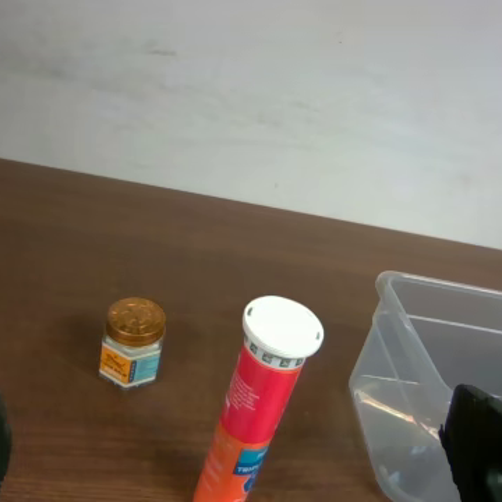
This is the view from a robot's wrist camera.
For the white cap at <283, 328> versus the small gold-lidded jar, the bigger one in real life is the small gold-lidded jar.
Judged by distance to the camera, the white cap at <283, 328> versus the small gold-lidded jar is closer.
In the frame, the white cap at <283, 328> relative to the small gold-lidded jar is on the right.
